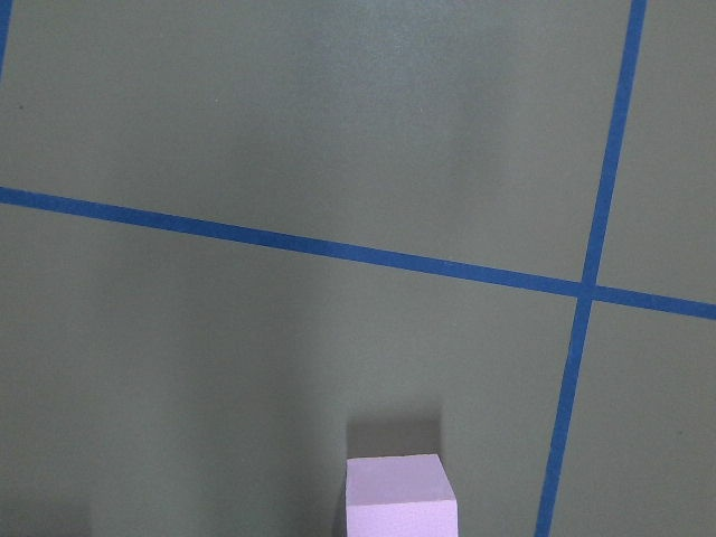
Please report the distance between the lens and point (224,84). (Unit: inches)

13.0

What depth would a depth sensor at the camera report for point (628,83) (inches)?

13.3

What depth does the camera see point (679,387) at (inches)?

13.7

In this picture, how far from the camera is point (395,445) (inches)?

13.6

